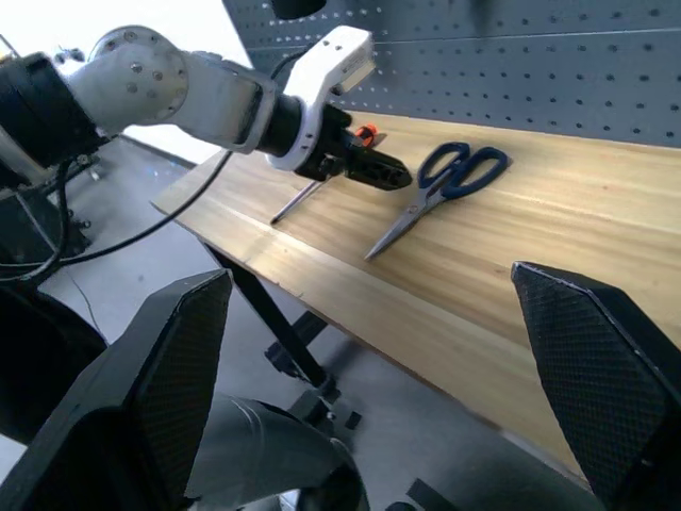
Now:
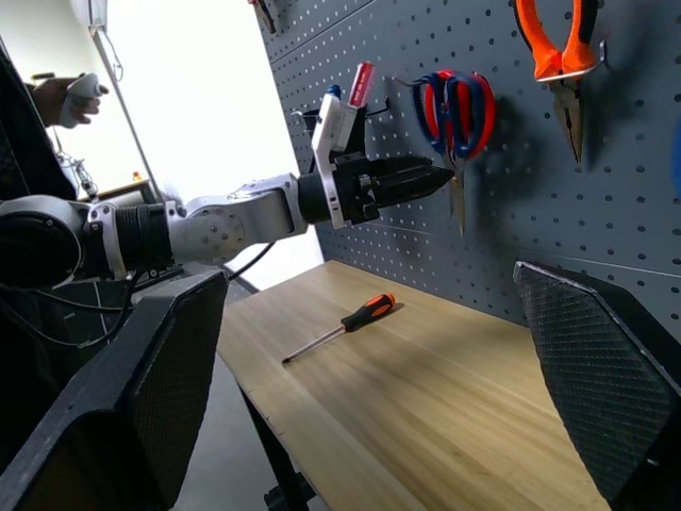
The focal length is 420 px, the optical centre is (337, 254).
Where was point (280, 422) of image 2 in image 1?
[293, 284]
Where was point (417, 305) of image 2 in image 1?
[402, 131]
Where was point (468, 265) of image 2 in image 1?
[461, 72]
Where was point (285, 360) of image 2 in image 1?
[273, 220]
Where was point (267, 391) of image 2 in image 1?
[266, 256]
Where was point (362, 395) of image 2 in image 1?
[375, 237]
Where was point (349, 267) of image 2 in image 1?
hidden
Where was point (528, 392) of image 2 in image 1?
[554, 196]
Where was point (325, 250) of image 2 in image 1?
hidden
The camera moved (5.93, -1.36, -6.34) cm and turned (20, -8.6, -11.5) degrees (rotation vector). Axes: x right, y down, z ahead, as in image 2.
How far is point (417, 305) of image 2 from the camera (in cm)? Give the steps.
Same point in image 1: (402, 131)
Lens distortion: small
Corrected for the turn = (402, 131) rotated by (-20, 8.6, 11.5) degrees = (474, 300)
Disparity in x = 474 − 417 = 57 px
Pixels from centre = 474 − 337 = 137 px
Depth = (focal length × move right − pixels from centre × move ahead) ÷ disparity = (420 × 5.93 − 137 × (-6.34)) ÷ 57 = (2490.6 − (-868.58)) ÷ 57 = 3359.18 ÷ 57 = 58.9 cm
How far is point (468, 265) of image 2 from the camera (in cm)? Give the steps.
Same point in image 1: (461, 72)
Lens distortion: small
Corrected for the turn = (461, 72) rotated by (-20, 8.6, 11.5) degrees = (541, 256)
Disparity in x = 541 − 468 = 73 px
Pixels from centre = 541 − 337 = 204 px
Depth = (focal length × move right − pixels from centre × move ahead) ÷ disparity = (420 × 5.93 − 204 × (-6.34)) ÷ 73 = (2490.6 − (-1293.36)) ÷ 73 = 3783.96 ÷ 73 = 51.8 cm
